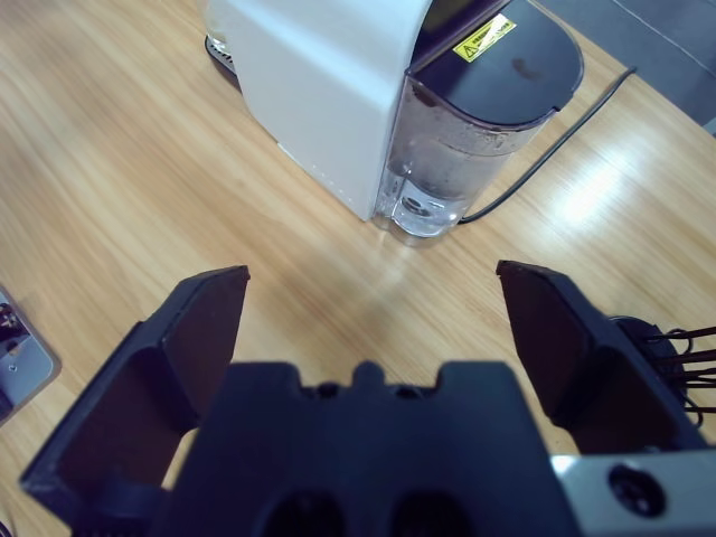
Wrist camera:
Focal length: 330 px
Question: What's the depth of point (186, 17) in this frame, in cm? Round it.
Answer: 38 cm

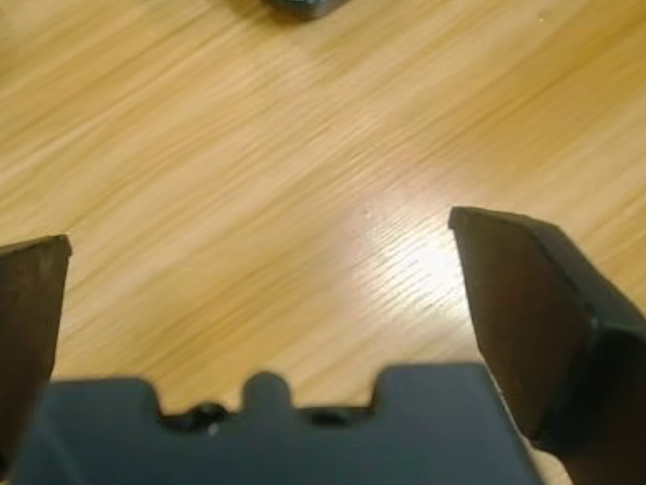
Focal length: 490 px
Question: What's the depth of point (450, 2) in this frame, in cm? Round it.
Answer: 32 cm

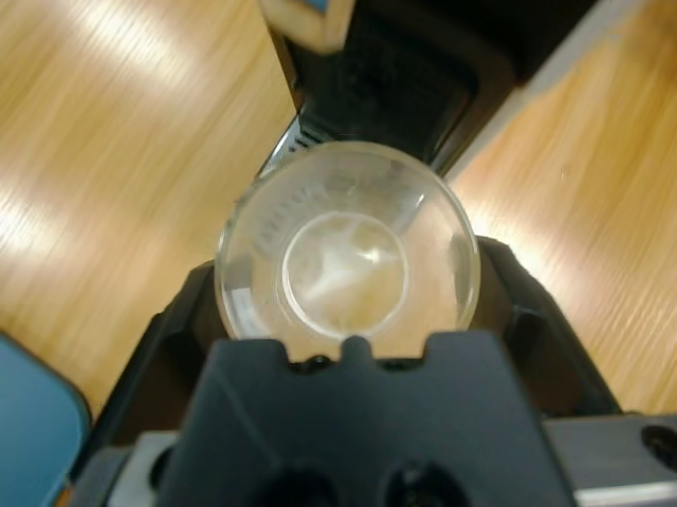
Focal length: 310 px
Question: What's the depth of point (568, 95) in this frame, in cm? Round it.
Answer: 21 cm

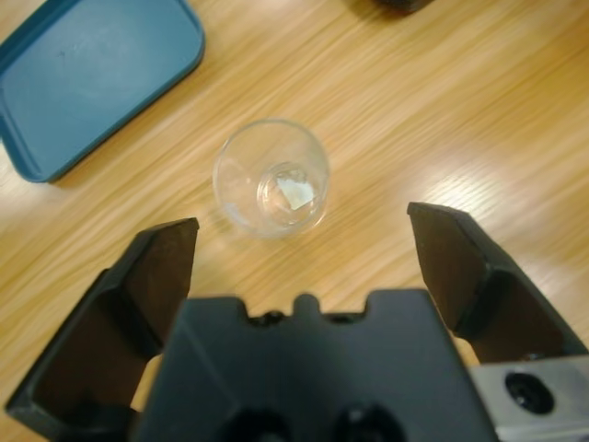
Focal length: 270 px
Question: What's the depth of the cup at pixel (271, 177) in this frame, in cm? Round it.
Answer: 25 cm

